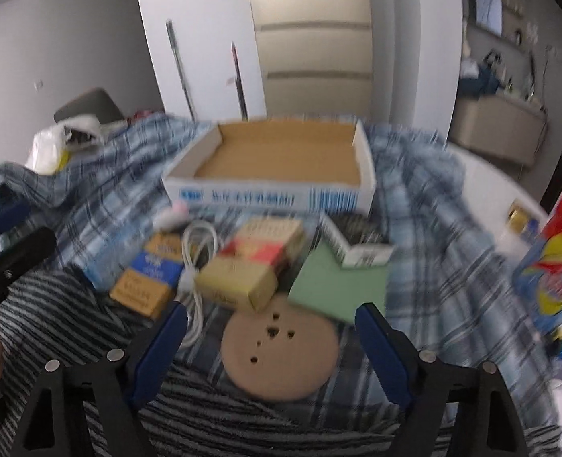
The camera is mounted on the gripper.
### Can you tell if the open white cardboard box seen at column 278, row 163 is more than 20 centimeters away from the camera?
Yes.

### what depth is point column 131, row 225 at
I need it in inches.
About 10.4 inches.

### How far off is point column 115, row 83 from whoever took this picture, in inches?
About 85.5 inches.

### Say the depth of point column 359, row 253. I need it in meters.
About 0.187 meters.

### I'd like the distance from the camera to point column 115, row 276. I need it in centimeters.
About 19.7 centimeters.

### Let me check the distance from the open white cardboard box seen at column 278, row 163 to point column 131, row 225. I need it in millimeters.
About 216 millimeters.

